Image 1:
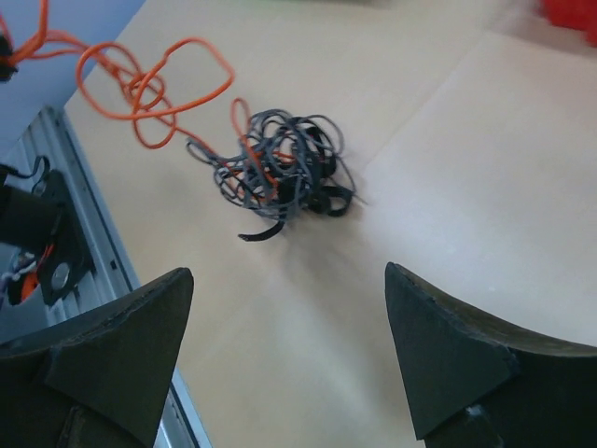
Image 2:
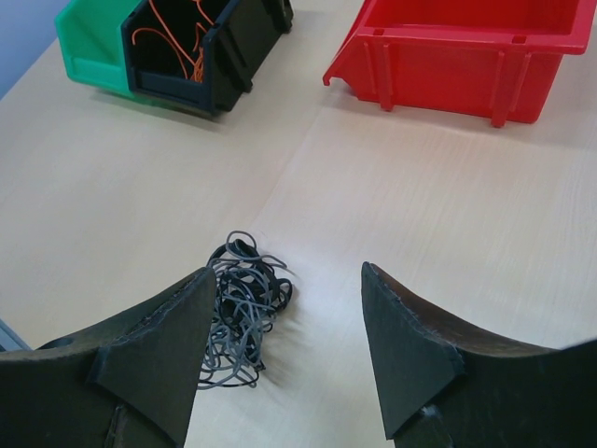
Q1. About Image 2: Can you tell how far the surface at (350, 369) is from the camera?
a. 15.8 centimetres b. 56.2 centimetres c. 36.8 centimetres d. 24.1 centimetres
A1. d

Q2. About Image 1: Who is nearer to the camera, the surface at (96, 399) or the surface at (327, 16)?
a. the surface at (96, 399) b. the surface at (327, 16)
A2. a

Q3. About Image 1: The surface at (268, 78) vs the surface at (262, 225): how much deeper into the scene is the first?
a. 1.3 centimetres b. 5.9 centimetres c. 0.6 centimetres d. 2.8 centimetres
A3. b

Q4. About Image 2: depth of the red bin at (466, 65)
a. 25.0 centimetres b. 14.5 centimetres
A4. a

